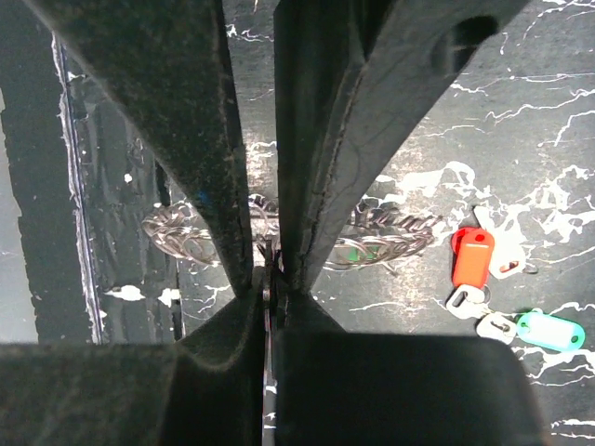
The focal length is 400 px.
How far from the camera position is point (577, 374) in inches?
11.18

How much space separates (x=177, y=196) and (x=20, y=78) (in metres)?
0.14

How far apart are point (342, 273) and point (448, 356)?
0.26m

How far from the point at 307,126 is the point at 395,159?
0.21 m

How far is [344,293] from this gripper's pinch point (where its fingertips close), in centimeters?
15.5

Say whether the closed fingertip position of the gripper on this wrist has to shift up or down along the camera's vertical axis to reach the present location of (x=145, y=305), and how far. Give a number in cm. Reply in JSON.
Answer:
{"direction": "down", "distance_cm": 4.6}

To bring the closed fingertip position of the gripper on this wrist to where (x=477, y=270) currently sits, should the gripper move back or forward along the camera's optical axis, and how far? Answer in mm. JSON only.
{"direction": "forward", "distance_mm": 124}

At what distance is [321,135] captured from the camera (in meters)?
0.07

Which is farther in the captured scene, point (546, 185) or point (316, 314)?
point (546, 185)

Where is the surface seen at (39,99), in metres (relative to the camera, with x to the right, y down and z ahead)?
(-0.192, -0.092, 0.298)

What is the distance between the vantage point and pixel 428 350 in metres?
0.03

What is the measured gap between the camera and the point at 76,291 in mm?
319

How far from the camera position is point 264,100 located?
28.0 centimetres

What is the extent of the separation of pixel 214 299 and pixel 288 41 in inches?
9.77

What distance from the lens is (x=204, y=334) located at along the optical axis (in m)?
0.08

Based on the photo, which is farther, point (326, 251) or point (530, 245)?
point (530, 245)

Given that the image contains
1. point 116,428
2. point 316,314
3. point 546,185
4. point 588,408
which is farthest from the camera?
point 588,408

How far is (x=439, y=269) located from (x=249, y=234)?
224mm

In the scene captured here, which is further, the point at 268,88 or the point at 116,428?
the point at 268,88

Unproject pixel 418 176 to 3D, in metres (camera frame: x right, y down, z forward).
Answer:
(0.083, -0.032, 0.275)

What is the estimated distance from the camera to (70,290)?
12.56 inches

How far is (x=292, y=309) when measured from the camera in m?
0.10

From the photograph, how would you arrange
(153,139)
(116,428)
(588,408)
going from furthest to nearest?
(588,408) → (153,139) → (116,428)

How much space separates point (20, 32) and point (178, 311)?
23.6 centimetres

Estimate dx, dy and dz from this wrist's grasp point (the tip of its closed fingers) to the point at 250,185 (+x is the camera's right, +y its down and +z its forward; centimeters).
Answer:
(-2.6, -4.6, 14.0)

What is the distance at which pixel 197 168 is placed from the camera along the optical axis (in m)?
0.07

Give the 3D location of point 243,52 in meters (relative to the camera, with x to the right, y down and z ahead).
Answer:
(-0.037, -0.116, 0.276)
